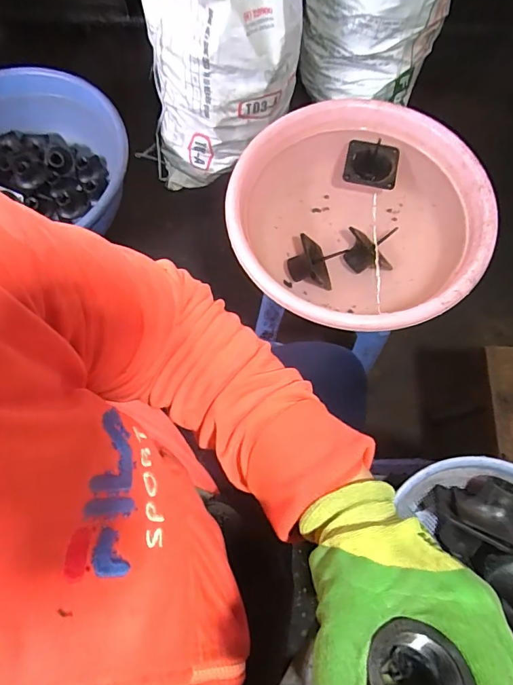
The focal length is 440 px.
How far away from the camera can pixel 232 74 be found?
43.60 inches

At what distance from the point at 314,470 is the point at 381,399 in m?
1.064

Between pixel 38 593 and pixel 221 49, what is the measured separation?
3.831 feet

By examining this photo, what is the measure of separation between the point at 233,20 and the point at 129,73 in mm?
874

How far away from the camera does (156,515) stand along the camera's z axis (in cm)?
21.7

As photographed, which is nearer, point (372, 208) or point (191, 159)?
point (372, 208)

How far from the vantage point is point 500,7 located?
61.12 inches

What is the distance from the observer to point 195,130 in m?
1.240

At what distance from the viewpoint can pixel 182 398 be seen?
0.302 meters

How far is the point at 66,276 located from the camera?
22.1cm

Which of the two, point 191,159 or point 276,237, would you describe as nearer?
point 276,237

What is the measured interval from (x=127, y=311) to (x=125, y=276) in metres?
0.025

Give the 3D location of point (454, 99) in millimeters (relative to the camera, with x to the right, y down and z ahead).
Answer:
(680, -832, 1534)

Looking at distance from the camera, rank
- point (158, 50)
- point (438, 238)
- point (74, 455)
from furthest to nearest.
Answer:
point (158, 50) → point (438, 238) → point (74, 455)

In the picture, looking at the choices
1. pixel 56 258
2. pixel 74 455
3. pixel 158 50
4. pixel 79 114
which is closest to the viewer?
pixel 74 455

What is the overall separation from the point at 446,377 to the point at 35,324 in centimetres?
119.6

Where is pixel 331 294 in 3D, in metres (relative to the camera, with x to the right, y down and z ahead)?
(0.131, -0.083, 0.777)

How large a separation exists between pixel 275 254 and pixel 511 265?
96.1cm

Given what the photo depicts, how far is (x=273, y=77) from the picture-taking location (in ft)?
3.681

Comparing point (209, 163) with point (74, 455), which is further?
point (209, 163)

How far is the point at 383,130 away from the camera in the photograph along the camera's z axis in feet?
2.650

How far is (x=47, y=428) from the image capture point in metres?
0.171

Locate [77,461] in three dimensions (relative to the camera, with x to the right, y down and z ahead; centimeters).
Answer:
(-7.4, 5.0, 18.2)
